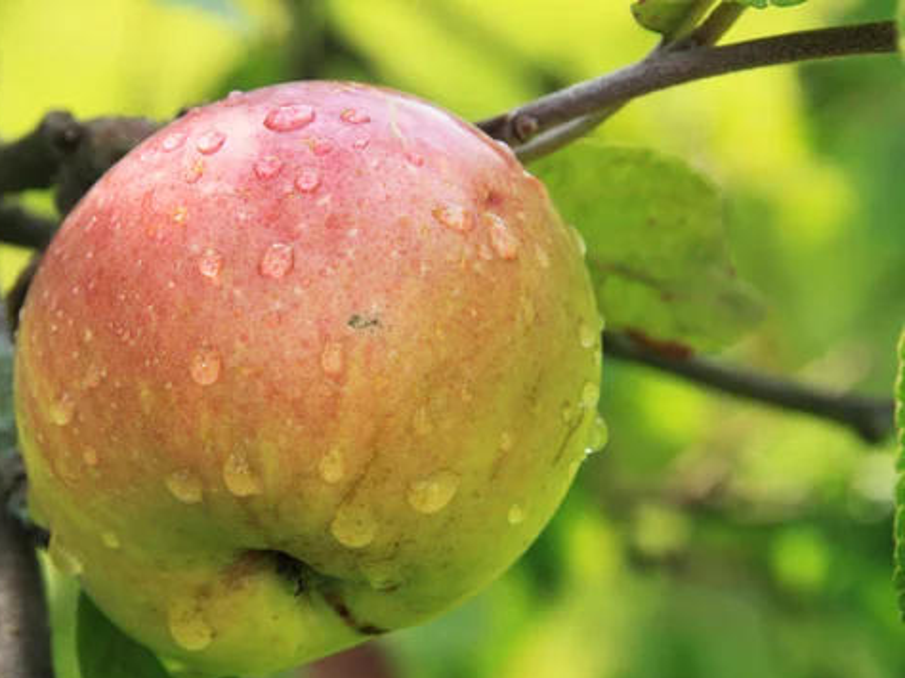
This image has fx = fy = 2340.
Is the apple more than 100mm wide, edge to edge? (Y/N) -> N
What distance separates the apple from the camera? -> roughly 269mm
